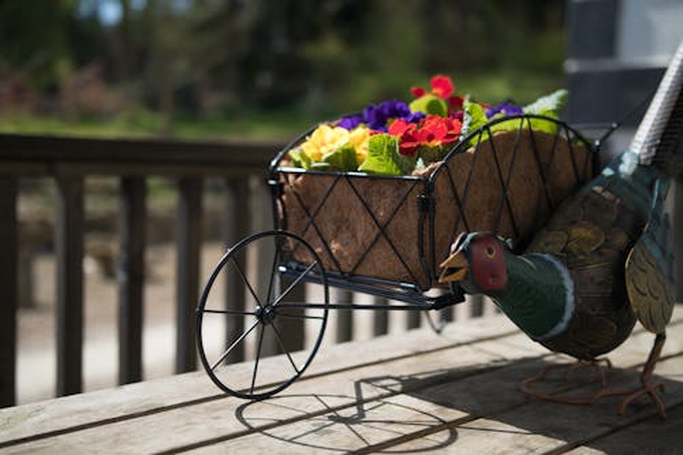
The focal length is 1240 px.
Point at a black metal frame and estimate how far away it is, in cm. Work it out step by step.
Location: (425, 211)
Edges: (286, 265), (597, 145)
Apparent size = √((597 - 286)² + (265 - 145)²) = 333 px
True size ≈ 33.4 cm
Depth = focal length · true size / apparent size = 1240 · 33.4 / 333 = 124.4 cm
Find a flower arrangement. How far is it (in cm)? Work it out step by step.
Location: (409, 130)
Edges: (288, 155), (564, 97)
Apparent size = √((564 - 288)² + (155 - 97)²) = 282 px
True size ≈ 29.1 cm
Depth = focal length · true size / apparent size = 1240 · 29.1 / 282 = 128.0 cm
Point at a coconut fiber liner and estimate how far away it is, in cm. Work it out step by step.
Location: (456, 202)
Edges: (287, 230), (590, 167)
Apparent size = √((590 - 287)² + (230 - 167)²) = 309 px
True size ≈ 31.8 cm
Depth = focal length · true size / apparent size = 1240 · 31.8 / 309 = 127.6 cm
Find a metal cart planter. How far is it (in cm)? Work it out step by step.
Location: (377, 241)
Edges: (197, 336), (579, 134)
Apparent size = √((579 - 197)² + (336 - 134)²) = 432 px
True size ≈ 44.9 cm
Depth = focal length · true size / apparent size = 1240 · 44.9 / 432 = 128.9 cm
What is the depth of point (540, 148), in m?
1.319
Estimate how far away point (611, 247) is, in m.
1.250
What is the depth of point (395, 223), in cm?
123.9
